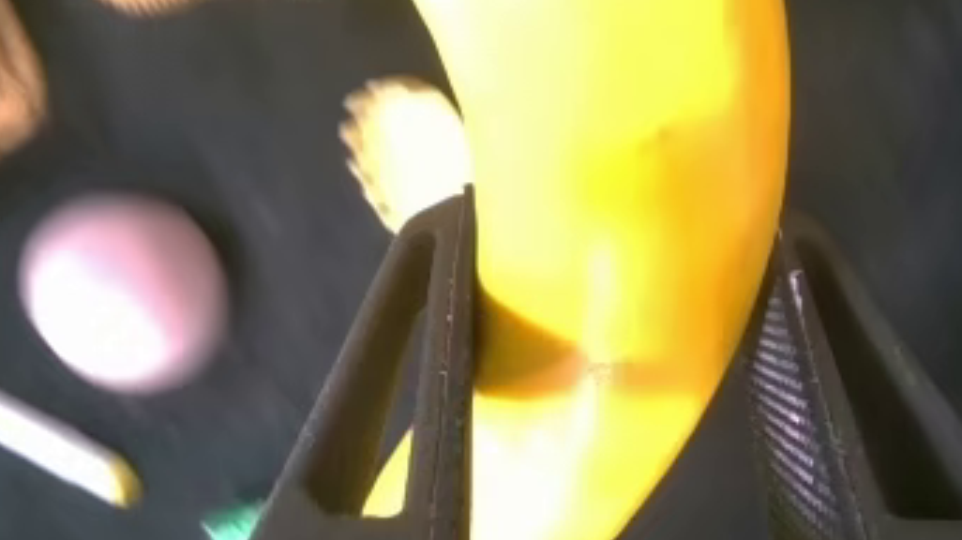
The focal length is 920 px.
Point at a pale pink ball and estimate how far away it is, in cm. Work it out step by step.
Position in the image: (122, 274)
Edges: (59, 357), (193, 224)
Apparent size = √((193 - 59)² + (357 - 224)²) = 189 px
True size ≈ 6.9 cm
Depth = focal length × true size / apparent size = 920 × 6.9 / 189 = 33.6 cm
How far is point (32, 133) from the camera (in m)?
0.362
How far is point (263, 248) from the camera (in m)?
0.335
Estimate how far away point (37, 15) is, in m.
0.339
